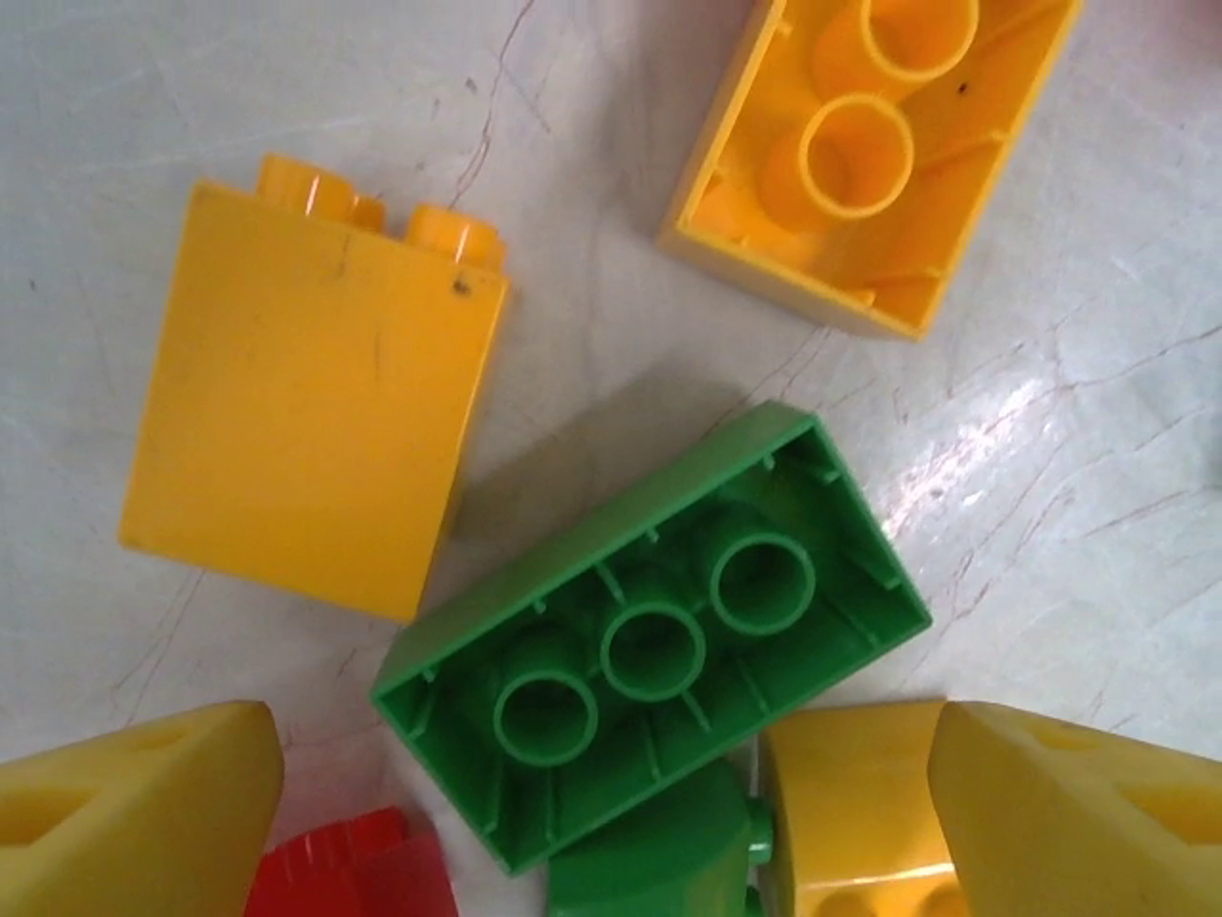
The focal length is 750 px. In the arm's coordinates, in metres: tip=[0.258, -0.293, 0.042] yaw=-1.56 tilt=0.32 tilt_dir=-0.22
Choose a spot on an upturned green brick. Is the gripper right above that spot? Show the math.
Upturned green brick: pixel (648, 640)
Where the gripper would land: (604, 731)
Error right in the image ≈ 0.007 m
Error up in the image ≈ 0.010 m
Image right, in the arm's axes = (cos(yaw), sin(yaw)) = (cos(-1.56), sin(-1.56)) = (0.011, -1.000)
Image up, in the arm's axes = (-sin(yaw), cos(yaw)) = (1.000, 0.011)
Move = error right × image right + error up × image up = 0.007 × (0.011, -1.000) + 0.010 × (1.000, 0.011) = (0.010, -0.007) m
Goal = tip + move = (0.258, -0.293) + (0.010, -0.007) = (0.268, -0.300) m
Distance to move = √(0.010² + (-0.007)²) = 0.012 m
Lined up (within 0.02 m)? 0.012 < 0.02, so yes
